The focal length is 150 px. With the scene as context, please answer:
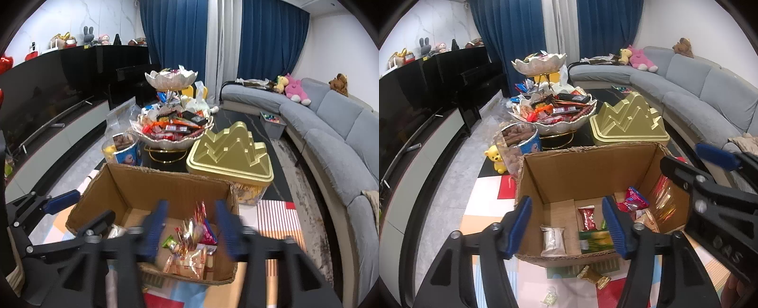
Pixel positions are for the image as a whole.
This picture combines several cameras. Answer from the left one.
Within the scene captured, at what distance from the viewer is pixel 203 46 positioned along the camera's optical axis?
5.910 feet

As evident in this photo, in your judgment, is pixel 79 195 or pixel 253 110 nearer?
pixel 79 195

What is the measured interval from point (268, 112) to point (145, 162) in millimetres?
1668

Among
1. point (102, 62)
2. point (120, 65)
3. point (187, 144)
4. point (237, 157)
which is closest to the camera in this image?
point (237, 157)

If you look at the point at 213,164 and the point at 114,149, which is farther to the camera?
the point at 114,149

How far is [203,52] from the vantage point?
187.4cm

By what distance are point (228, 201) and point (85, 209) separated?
0.238 metres

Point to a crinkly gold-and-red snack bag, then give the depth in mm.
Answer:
[189,255], 214 mm

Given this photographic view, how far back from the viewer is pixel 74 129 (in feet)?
3.268

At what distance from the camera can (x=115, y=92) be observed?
1463 millimetres

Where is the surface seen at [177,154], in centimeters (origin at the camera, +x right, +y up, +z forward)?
(-5.2, 3.3, 52.0)

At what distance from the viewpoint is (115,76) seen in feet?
4.003

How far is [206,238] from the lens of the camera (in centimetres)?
25.5

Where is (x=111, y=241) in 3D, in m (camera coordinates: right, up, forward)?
(-0.044, -0.043, 0.064)

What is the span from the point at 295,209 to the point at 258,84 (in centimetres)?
186.2

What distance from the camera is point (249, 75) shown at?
79.35 inches

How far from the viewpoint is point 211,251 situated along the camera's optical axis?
0.248 metres

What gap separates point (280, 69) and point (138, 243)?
9.263ft
